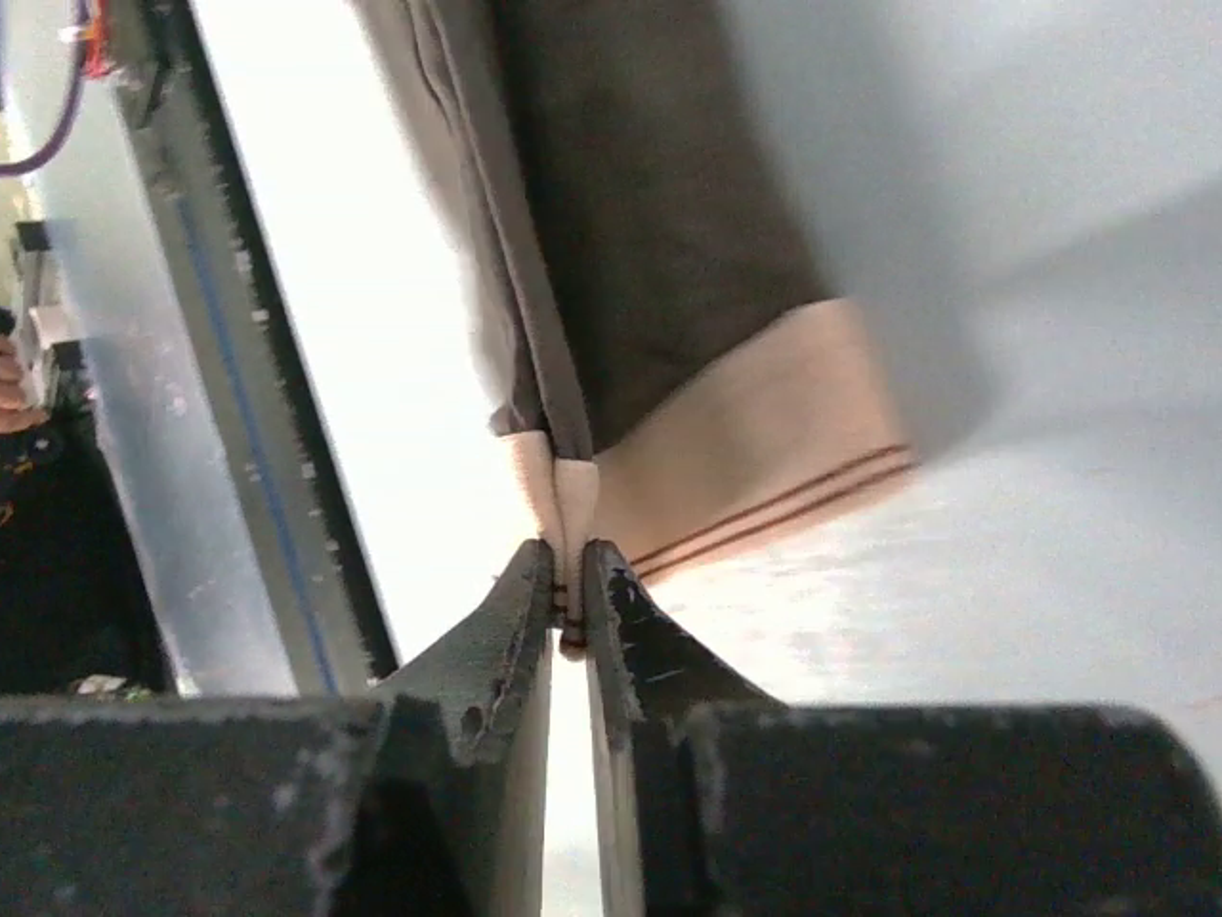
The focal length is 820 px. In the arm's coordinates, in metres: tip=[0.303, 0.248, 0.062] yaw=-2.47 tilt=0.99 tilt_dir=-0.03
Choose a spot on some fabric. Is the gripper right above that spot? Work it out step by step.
Fabric: pixel (694, 415)
Going straight down, the gripper lands at: (682, 515)
Gap right in the image: about 0.002 m
Gap up in the image: about 0.022 m
Image right, in the arm's axes = (cos(yaw), sin(yaw)) = (cos(-2.47), sin(-2.47)) = (-0.783, -0.622)
Image up, in the arm's axes = (-sin(yaw), cos(yaw)) = (0.622, -0.783)
Move = gap right * image right + gap up * image up = 0.002 * (-0.783, -0.622) + 0.022 * (0.622, -0.783) = (0.012, -0.018) m
New position = tip + move = (0.303, 0.248) + (0.012, -0.018) = (0.315, 0.230) m
Length of the move = sqrt(0.012^2 + (-0.018)^2) = 0.022 m
Lined up (within 0.02 m)? 0.022 >= 0.02, so no
